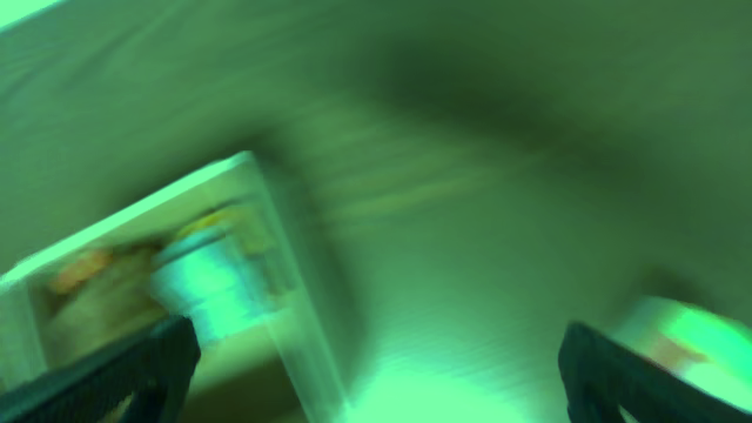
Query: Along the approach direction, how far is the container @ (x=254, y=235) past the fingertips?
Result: 19.5 cm
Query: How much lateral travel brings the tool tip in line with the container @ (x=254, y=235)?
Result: Left by 9.5 cm
